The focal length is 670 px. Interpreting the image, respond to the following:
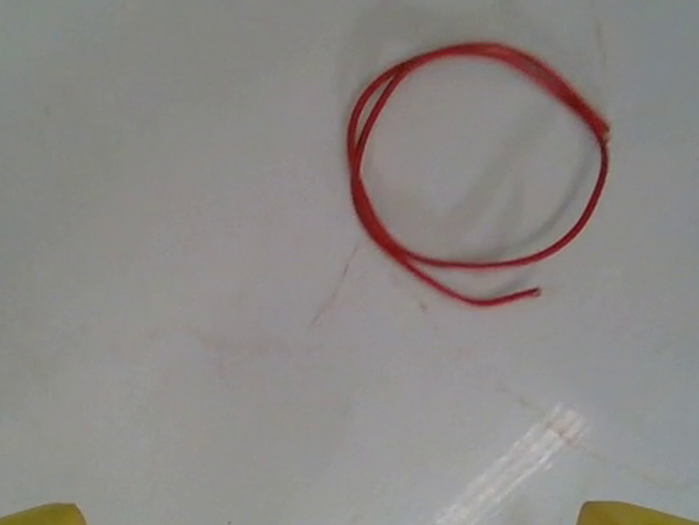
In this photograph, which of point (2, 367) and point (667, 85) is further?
point (667, 85)

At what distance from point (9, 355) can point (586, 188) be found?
240mm

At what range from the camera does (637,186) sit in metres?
0.285

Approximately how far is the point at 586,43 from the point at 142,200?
0.195 m

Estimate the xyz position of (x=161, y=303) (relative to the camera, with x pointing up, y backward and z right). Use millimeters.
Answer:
(-16, -253, -73)

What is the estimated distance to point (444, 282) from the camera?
0.270 meters

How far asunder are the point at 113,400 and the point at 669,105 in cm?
25.9

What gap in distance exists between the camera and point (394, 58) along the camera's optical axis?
27.4cm

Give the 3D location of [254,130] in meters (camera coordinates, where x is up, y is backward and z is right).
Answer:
(0.052, -0.263, -0.038)

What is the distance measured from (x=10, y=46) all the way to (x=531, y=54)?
8.17 inches

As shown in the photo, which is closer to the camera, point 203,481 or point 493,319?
point 203,481

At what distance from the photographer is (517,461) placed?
270 millimetres

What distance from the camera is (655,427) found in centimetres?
28.0

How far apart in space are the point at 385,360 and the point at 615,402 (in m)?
0.099

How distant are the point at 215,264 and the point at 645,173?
18.4 cm

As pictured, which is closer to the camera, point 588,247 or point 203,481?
point 203,481

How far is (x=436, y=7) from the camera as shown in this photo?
0.278 meters

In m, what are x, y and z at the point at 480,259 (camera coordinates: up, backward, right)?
(0.001, -0.273, 0.053)

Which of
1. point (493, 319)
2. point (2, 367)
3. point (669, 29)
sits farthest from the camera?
point (669, 29)

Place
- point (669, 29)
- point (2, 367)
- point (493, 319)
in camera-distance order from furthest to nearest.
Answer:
point (669, 29), point (493, 319), point (2, 367)

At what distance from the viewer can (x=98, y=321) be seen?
249 mm

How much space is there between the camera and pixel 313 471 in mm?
257

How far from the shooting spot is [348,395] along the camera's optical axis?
0.261 metres
